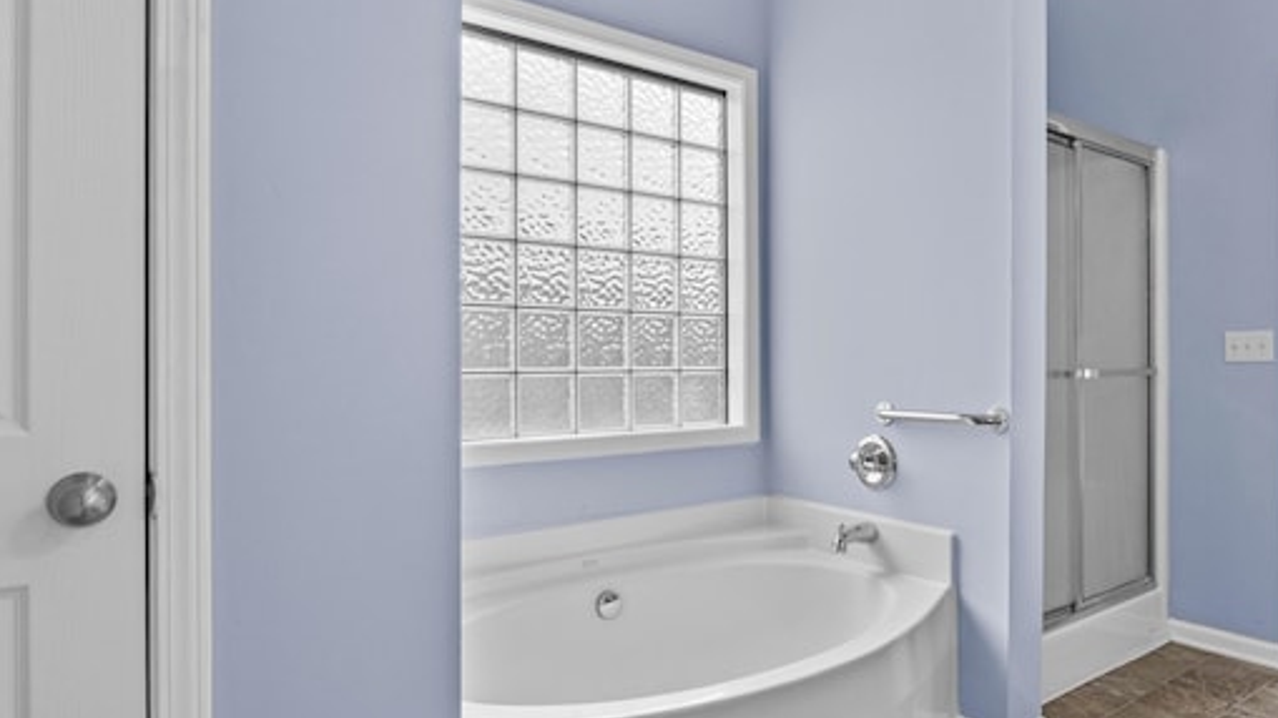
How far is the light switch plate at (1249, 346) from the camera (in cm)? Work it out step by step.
Endpoints: (1224, 346), (1274, 346)
Real size ≈ 17.7 cm
Size in pixels = 1274 - 1224 = 50 px
Focal length ≈ 820 px
Depth = focal length * real size / size in pixels = 820 * 17.7 / 50 = 290.3 cm
